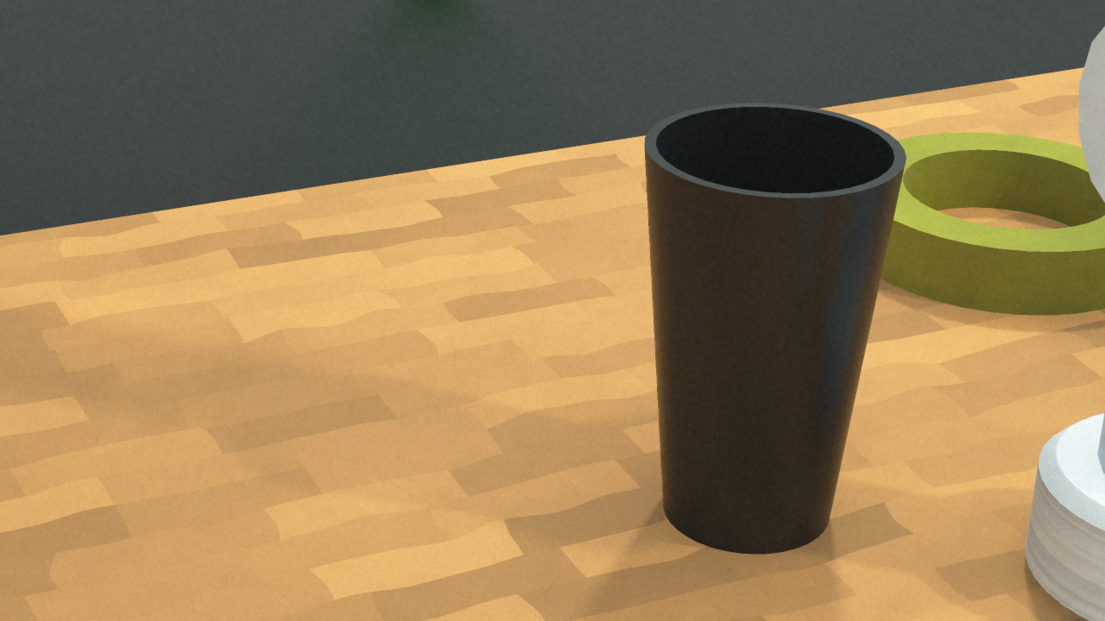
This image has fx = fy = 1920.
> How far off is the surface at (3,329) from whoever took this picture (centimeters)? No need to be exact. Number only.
63
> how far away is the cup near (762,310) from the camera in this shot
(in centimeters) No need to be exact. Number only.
48
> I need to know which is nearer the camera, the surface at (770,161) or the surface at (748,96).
surface at (770,161)
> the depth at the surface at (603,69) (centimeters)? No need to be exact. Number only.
312
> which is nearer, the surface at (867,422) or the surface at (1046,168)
surface at (867,422)
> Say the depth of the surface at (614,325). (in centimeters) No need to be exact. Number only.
65
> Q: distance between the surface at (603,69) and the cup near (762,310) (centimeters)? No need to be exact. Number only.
266
